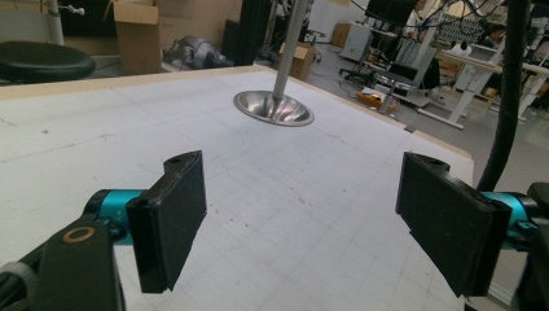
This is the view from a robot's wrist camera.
Q: What's the range from the camera to pixel x=154, y=134?
A: ~0.3 meters.
Q: Please report the distance between the lens and pixel x=172, y=70.
A: ~2.4 meters.
Q: closer one? pixel x=166, y=53 / pixel x=422, y=115
A: Pixel x=166, y=53.
Q: Depth of pixel x=53, y=30 from the viewer?
A: ~1.6 meters.
Q: How far away does pixel x=348, y=26 sit from the point where this was shot?
A: ~4.9 meters.
Q: Given 2 meters, is pixel x=440, y=79 nearer the camera than that? (Y/N)
A: N.
